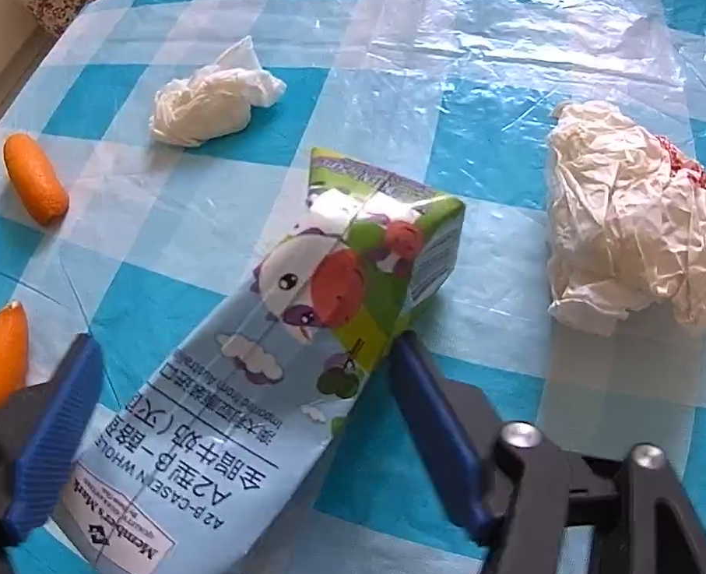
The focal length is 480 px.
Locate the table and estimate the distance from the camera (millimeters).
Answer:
(518,367), 141 millimeters

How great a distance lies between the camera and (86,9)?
0.904 feet

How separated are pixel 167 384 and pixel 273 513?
0.122 ft

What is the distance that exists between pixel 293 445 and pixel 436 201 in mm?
65

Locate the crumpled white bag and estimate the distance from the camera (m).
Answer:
(641, 227), 0.107 m

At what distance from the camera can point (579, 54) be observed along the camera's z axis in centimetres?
17.8

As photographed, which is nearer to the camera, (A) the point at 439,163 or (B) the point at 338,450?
(B) the point at 338,450

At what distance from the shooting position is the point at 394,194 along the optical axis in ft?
0.36

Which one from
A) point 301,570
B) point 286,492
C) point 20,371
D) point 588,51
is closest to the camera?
point 286,492

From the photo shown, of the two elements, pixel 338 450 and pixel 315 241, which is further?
pixel 338 450

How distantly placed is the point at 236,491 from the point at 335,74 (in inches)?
6.87

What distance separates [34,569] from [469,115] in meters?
0.24

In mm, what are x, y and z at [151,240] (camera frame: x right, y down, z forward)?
(-82, -18, 182)

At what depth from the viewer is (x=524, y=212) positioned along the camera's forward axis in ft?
0.52

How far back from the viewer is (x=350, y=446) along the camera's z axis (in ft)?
0.46

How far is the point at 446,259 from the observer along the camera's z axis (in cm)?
13.2

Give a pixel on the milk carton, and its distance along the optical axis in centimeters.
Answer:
(285,399), 10.2 centimeters

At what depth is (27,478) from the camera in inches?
2.46

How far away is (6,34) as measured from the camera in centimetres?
91.2

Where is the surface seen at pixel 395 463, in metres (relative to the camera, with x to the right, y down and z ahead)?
(0.014, 0.052, 0.136)
